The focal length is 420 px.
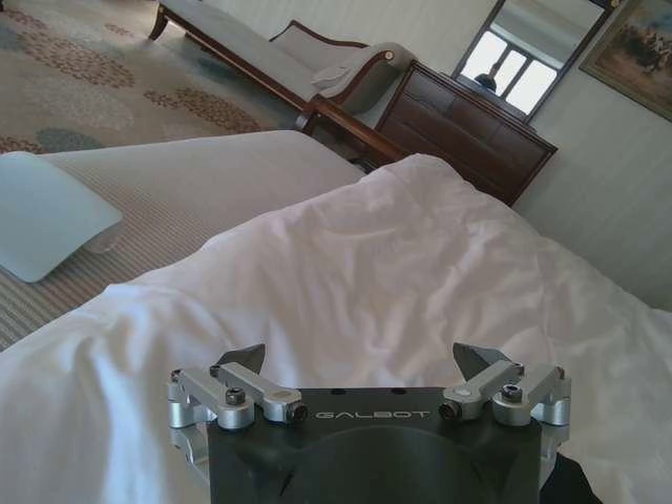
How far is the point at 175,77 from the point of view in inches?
107.99

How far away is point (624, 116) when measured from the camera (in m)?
2.850

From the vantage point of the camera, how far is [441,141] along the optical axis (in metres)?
2.894

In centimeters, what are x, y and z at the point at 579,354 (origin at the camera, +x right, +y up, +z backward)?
(43.8, -17.6, -74.5)

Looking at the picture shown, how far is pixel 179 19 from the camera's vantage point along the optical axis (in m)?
3.006

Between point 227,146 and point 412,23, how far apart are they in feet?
8.549

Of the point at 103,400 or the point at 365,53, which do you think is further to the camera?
the point at 365,53

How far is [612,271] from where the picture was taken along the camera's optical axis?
3.168m

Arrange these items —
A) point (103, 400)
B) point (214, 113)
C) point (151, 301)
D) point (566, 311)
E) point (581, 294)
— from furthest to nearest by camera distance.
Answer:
point (214, 113) → point (581, 294) → point (566, 311) → point (151, 301) → point (103, 400)

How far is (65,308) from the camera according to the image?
511mm

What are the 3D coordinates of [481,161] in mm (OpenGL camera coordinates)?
(993, 659, -2840)

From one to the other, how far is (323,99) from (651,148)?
8.300ft

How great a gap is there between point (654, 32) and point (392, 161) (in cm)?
235.9

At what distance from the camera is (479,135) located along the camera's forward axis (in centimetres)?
280.0

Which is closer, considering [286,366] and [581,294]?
[286,366]

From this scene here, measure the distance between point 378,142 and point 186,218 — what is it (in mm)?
1033

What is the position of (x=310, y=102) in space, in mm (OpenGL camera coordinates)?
(-108, 628, -1678)

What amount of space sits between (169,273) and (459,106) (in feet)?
9.204

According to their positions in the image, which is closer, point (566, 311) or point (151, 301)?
point (151, 301)

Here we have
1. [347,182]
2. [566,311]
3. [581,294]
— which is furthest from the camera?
[347,182]

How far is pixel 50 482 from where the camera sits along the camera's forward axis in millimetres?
222

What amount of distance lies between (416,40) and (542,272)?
271.8 cm

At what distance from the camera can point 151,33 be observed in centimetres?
314.8
